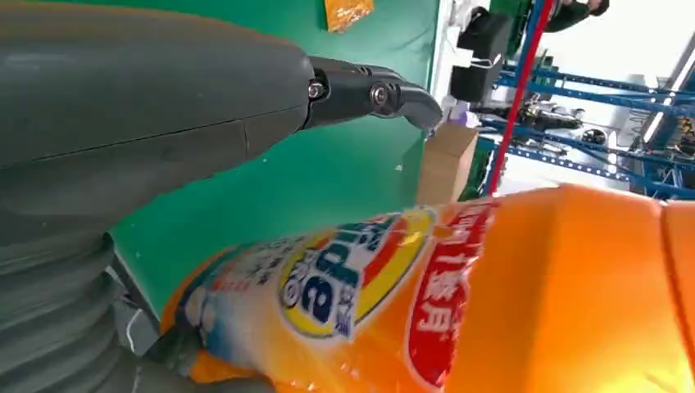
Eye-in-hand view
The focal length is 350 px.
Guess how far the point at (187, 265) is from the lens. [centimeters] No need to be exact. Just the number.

39

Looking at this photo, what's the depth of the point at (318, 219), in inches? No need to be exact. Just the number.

24

